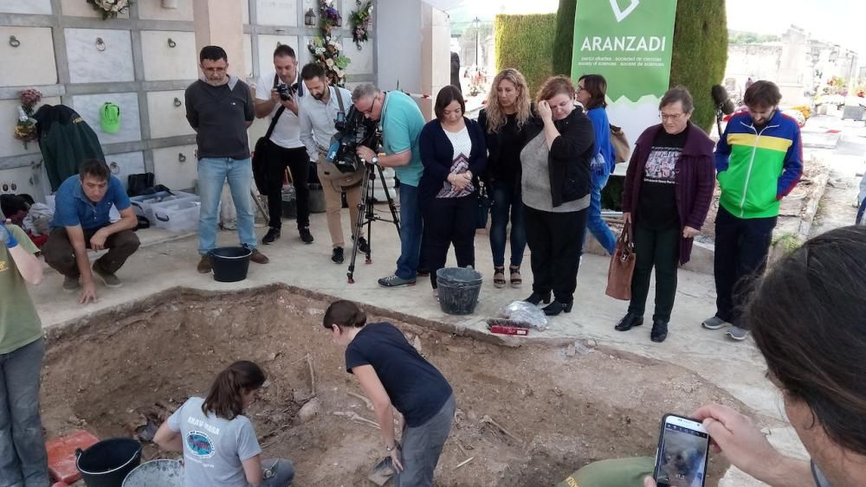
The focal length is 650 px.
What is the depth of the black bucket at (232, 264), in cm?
528.1
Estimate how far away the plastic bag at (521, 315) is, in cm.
458.6
